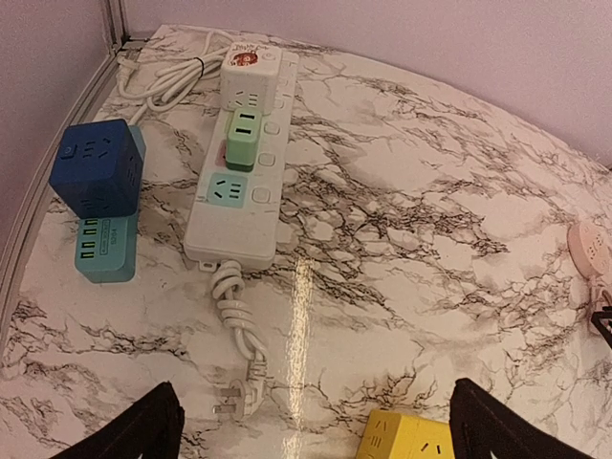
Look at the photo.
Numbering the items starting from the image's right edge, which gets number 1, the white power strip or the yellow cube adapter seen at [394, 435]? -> The yellow cube adapter
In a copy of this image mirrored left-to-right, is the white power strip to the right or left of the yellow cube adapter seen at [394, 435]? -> Right
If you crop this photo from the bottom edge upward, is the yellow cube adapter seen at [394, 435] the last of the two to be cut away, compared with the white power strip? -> No
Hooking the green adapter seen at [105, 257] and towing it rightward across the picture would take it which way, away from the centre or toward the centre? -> Toward the centre
